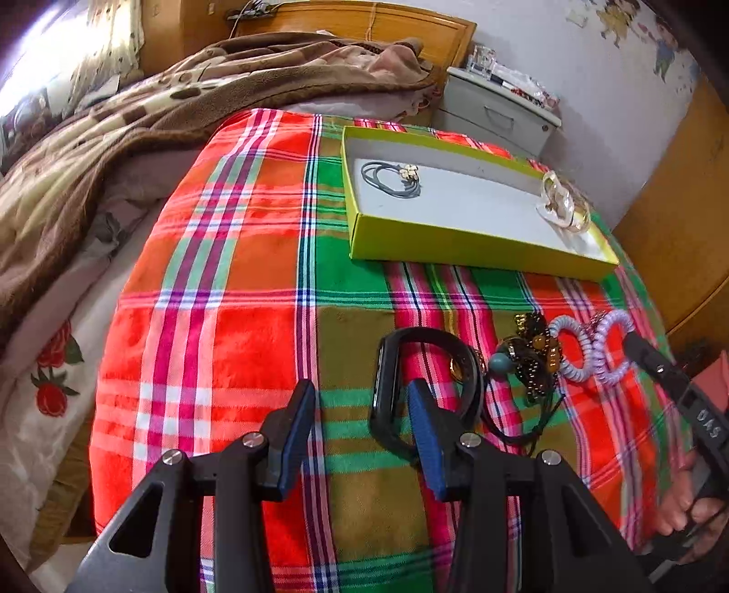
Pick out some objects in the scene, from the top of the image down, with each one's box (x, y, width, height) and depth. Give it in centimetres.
white nightstand: [432, 68, 129, 90]; 66.0 cm
black hair tie: [361, 161, 60, 37]; 21.9 cm
spiral hair tie: [549, 315, 44, 68]; 14.7 cm
black hair tie: [482, 338, 83, 119]; 14.1 cm

